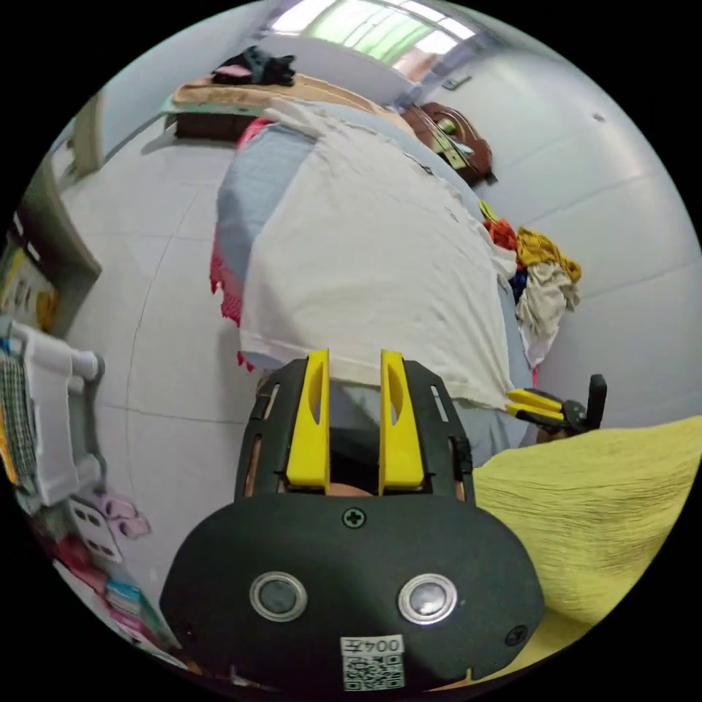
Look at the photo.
Can you see whether the spot at (x=390, y=319) or the spot at (x=316, y=502) is farther from the camera?
The spot at (x=390, y=319).
Which one's nearer, the spot at (x=465, y=381) or the spot at (x=374, y=243)?
The spot at (x=374, y=243).
Can you tell if the spot at (x=258, y=210) is closer to the camera than the spot at (x=202, y=231)?
Yes.
So how far away from us is the spot at (x=404, y=278) in this picture?
About 402 mm.
